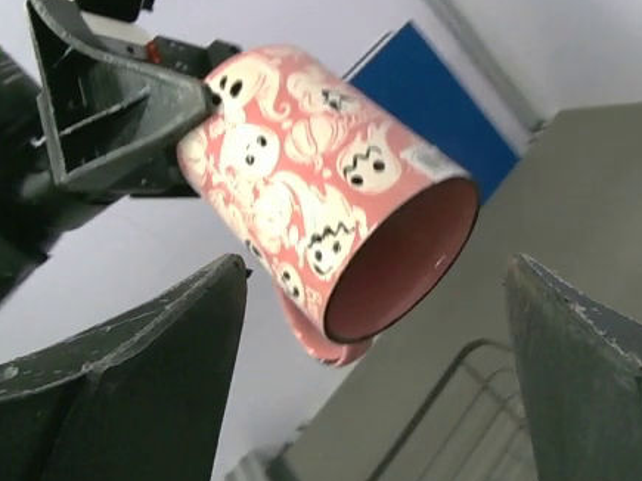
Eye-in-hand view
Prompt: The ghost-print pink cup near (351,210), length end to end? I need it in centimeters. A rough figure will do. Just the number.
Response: 12

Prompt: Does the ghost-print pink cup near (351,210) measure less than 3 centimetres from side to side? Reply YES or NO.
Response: NO

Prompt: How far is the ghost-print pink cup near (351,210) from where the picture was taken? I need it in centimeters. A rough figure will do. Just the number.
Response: 20

